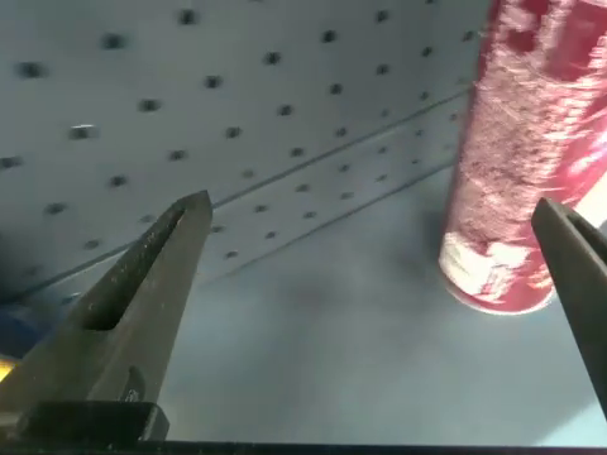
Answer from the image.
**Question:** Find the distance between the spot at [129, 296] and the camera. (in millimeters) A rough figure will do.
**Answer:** Roughly 90 mm.

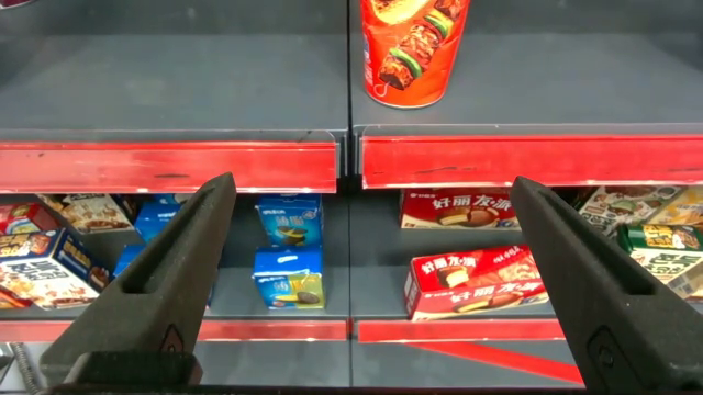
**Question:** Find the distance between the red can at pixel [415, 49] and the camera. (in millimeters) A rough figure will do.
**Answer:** Roughly 269 mm.

